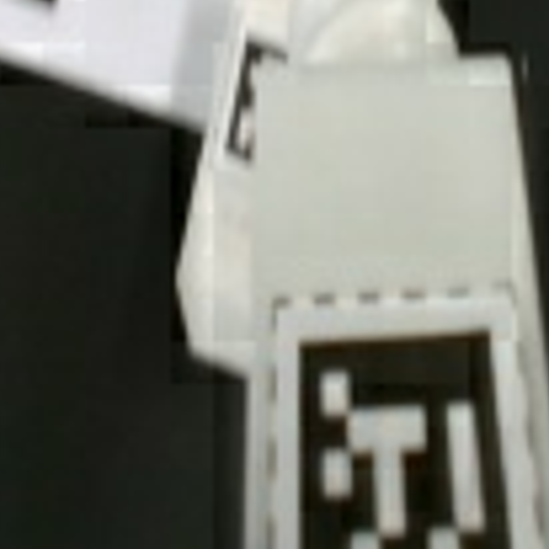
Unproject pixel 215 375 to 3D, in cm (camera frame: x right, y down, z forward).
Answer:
(-1.5, 1.5, 22.3)

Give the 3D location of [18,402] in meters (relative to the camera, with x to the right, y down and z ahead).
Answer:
(-0.064, 0.018, 0.222)

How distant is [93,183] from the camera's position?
23.6 cm

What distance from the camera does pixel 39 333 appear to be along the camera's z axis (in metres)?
0.23

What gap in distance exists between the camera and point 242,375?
0.22 m

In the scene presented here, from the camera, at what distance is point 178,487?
21.7 centimetres

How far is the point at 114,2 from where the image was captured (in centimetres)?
24.9

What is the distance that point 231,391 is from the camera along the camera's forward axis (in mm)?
222

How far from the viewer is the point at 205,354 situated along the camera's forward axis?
0.20 m

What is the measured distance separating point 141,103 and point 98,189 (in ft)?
0.06

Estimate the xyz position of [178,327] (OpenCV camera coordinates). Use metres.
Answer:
(-0.025, 0.008, 0.226)

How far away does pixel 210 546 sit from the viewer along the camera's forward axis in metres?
0.21

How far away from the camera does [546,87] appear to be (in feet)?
0.80
